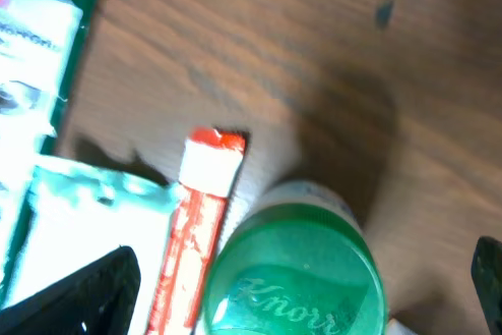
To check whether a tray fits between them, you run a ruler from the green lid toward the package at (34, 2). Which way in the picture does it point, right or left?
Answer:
left
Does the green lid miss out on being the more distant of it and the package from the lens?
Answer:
yes
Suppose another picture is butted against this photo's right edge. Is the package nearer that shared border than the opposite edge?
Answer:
no
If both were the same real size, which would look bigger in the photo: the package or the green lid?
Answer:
the green lid
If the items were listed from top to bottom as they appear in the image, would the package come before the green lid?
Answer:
yes
